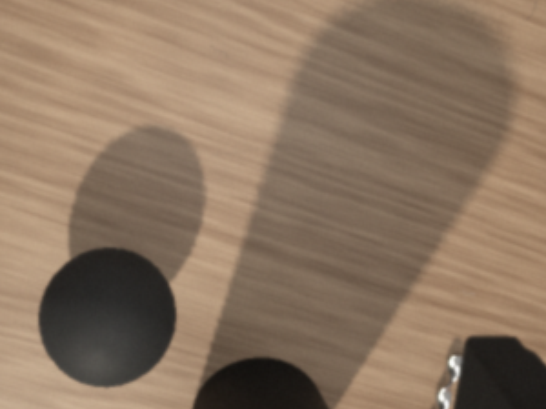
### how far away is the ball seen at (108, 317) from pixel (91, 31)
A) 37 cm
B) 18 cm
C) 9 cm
C)

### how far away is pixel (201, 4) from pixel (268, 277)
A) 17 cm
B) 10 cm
B)

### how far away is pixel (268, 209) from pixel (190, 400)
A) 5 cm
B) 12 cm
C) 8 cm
C)

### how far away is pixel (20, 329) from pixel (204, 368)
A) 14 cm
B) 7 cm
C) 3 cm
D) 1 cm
B)

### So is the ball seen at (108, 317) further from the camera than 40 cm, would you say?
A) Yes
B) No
B)

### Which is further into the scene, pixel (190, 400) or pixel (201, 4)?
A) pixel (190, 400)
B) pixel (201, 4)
A)

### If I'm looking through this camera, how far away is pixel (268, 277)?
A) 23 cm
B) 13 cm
A)

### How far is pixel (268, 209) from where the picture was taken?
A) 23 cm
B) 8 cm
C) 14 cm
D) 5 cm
A)

